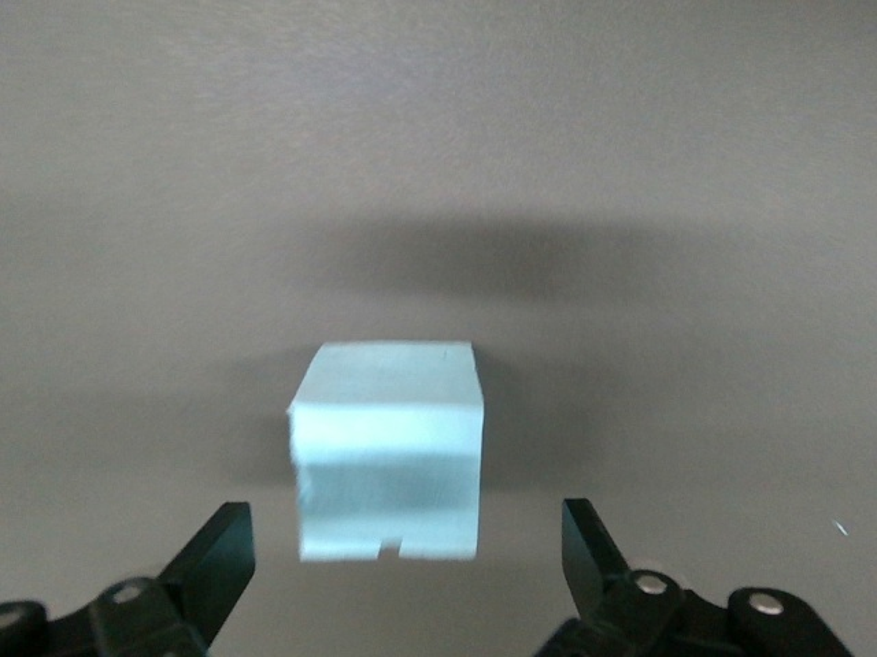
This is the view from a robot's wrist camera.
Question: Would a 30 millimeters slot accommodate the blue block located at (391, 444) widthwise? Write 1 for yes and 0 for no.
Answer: 0

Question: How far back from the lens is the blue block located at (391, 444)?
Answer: 0.159 meters.

